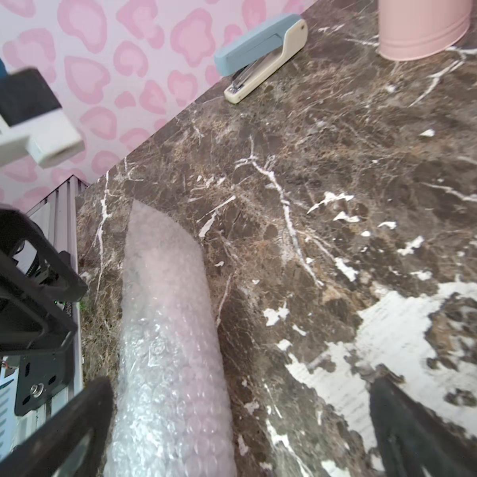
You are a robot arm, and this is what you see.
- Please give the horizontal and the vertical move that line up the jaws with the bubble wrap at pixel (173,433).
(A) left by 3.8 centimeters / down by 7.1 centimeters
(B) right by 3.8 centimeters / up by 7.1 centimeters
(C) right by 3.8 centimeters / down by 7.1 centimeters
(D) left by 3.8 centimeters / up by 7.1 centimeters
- (A)
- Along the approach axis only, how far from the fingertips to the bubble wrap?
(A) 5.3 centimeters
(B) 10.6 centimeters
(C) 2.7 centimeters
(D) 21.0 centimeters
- (C)
